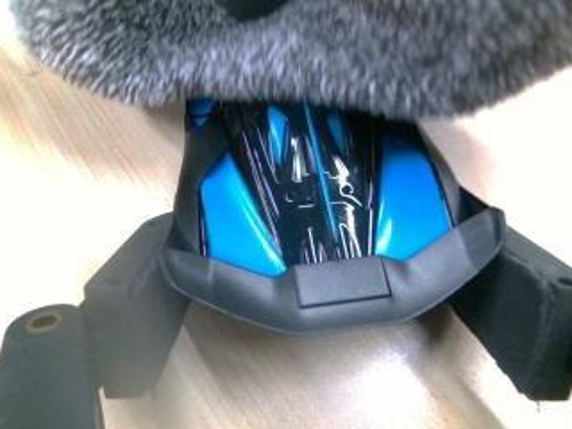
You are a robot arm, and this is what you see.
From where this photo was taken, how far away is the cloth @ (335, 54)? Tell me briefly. The cloth @ (335, 54) sits about 7.6 centimeters away.
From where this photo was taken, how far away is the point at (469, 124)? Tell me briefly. The point at (469, 124) sits about 13.5 centimeters away.
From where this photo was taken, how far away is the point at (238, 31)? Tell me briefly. The point at (238, 31) sits about 8.2 centimeters away.
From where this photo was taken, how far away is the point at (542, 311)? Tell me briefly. The point at (542, 311) sits about 6.3 centimeters away.
